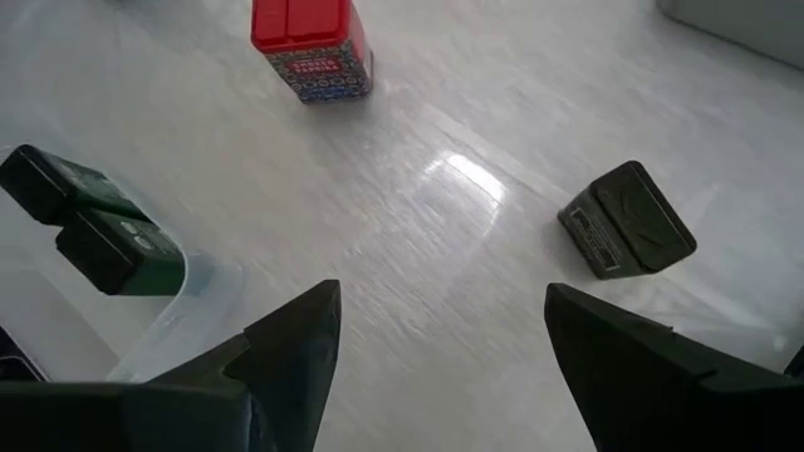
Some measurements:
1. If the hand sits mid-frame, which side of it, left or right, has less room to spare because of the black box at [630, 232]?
Right
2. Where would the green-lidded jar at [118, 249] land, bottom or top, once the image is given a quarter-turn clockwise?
Top
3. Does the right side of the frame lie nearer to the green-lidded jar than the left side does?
No
